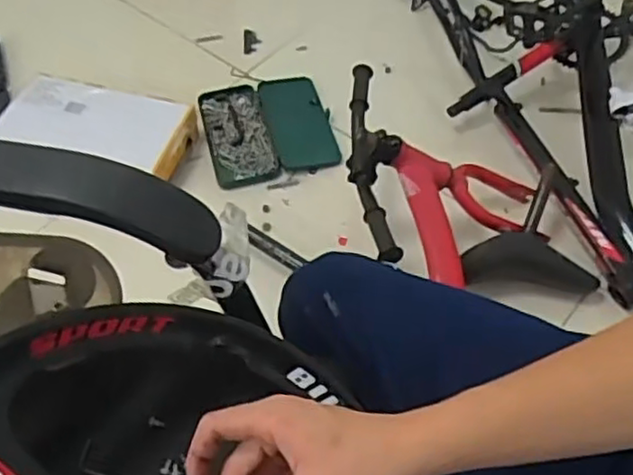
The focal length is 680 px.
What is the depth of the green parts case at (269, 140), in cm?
135.4
